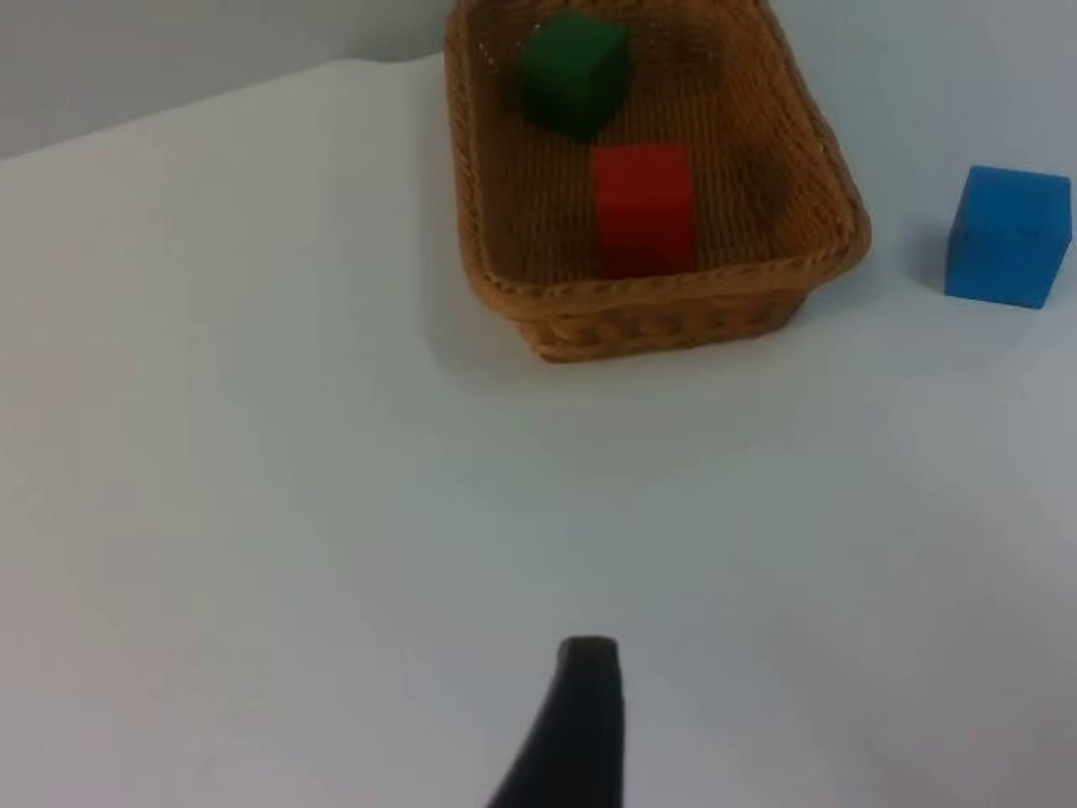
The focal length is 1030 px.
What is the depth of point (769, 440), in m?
0.497
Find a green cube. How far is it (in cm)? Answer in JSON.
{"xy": [578, 54], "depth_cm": 60.9}
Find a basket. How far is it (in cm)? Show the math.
Location: (783, 226)
Edges: (457, 186), (839, 153)
Size in the image = √((839 − 457)² + (186 − 153)²) = 383 px
Actual size ≈ 19.6 cm
Distance = focal length × actual size / size in the image = 1030 × 19.6 / 383 = 52.7 cm
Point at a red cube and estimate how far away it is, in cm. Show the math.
Location: (645, 214)
Edges: (596, 214), (691, 206)
Size in the image = √((691 − 596)² + (214 − 206)²) = 95 px
Actual size ≈ 4.8 cm
Distance = focal length × actual size / size in the image = 1030 × 4.8 / 95 = 52.0 cm
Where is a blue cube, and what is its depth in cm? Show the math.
Location: (1012, 234)
Edges: (1002, 302), (1019, 171)
Size in the image = √((1019 − 1002)² + (302 − 171)²) = 132 px
Actual size ≈ 6.6 cm
Distance = focal length × actual size / size in the image = 1030 × 6.6 / 132 = 51.5 cm
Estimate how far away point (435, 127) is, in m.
0.676
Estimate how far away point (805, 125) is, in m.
0.547
